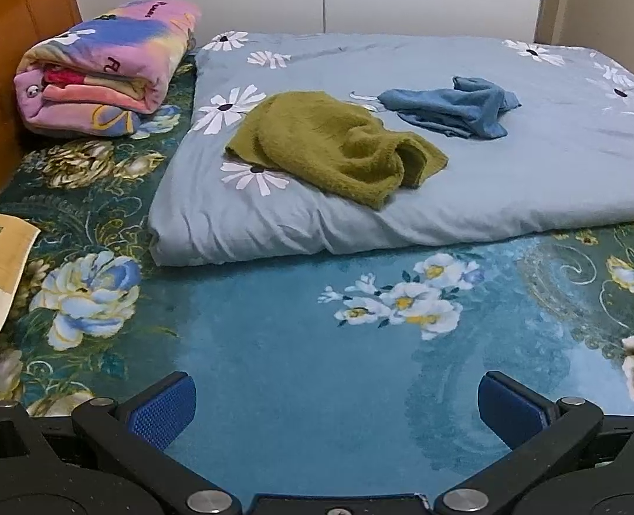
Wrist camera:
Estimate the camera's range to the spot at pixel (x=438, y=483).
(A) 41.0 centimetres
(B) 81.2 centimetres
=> A
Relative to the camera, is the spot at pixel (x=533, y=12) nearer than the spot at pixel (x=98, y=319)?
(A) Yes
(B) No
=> B
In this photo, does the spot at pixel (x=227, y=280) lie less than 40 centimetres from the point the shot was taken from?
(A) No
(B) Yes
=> A
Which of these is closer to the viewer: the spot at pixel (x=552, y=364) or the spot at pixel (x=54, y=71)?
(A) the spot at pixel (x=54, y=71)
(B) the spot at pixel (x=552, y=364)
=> B
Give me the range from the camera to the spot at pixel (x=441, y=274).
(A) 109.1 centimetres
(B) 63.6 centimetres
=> B
